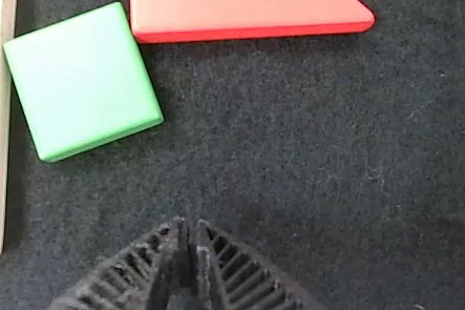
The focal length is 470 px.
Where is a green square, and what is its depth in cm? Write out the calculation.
Position in the image: (81, 79)
Edge pixels: (60, 22), (103, 144)
Apparent span = sqrt((103 - 60)**2 + (144 - 22)**2) = 129 px
Real span ~ 4.0 cm
Distance = focal length * real span / apparent span = 470 * 4.0 / 129 = 14.6 cm
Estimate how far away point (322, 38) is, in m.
0.154
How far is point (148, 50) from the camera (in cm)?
15.2
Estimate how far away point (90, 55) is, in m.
0.144
